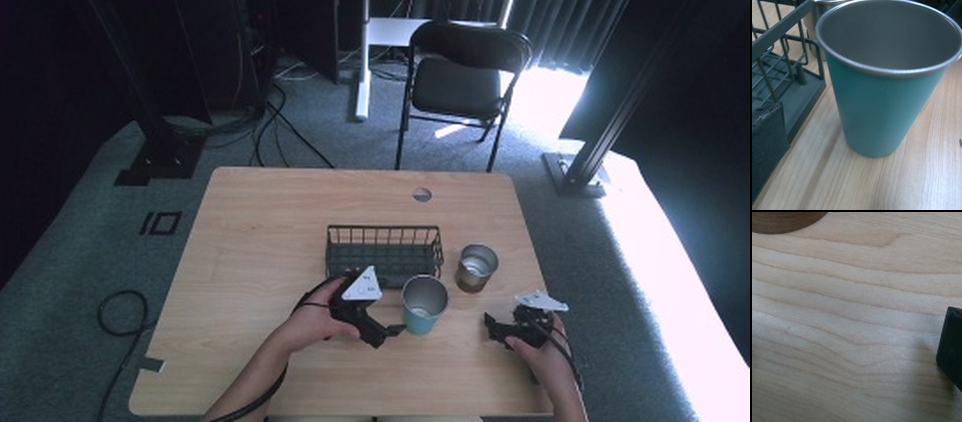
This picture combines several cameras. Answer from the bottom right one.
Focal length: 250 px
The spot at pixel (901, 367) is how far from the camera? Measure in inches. Somewhere near 4 in.
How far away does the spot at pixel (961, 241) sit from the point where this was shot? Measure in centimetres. The depth is 14 cm.
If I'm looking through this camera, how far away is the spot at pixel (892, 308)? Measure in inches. About 5 in from the camera.
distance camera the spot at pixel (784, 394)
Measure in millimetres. About 93 mm from the camera.
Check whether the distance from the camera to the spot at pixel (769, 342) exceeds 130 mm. no
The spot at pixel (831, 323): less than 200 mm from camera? yes
